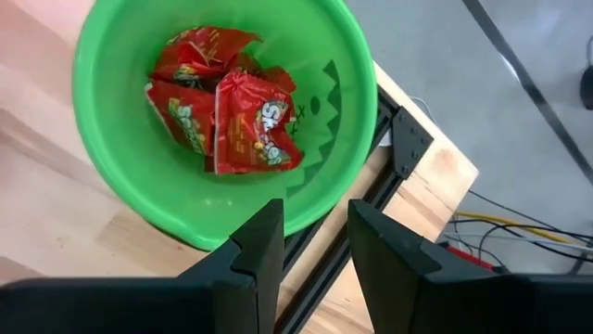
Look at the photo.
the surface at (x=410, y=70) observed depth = 134.0 centimeters
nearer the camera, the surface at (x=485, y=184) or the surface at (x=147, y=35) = the surface at (x=147, y=35)
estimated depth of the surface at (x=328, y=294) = 35.6 centimeters
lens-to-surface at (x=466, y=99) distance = 146.1 centimeters
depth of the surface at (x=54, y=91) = 25.2 centimeters
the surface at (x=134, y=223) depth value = 28.5 centimeters
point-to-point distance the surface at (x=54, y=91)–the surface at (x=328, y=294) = 34.0 centimeters
